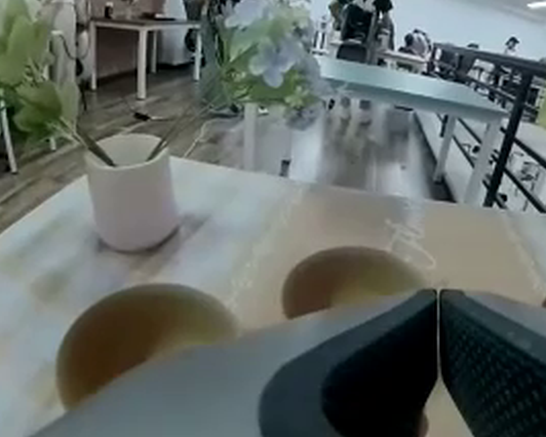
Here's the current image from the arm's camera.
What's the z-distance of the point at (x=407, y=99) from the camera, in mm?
1122 mm
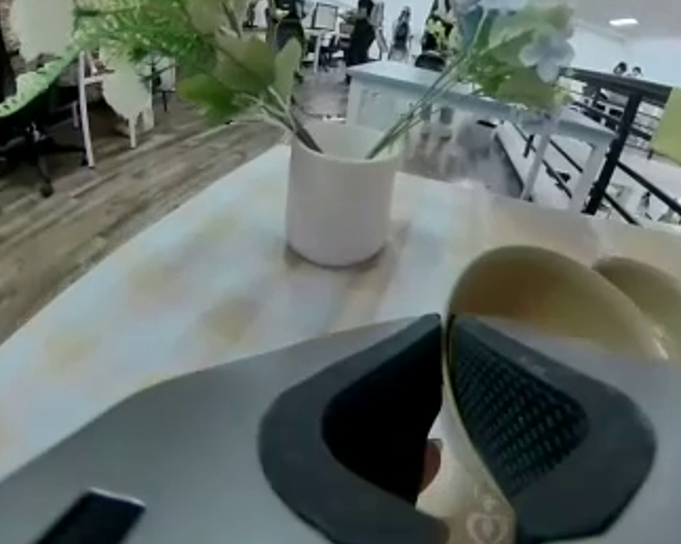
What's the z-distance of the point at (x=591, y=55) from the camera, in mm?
2526 mm
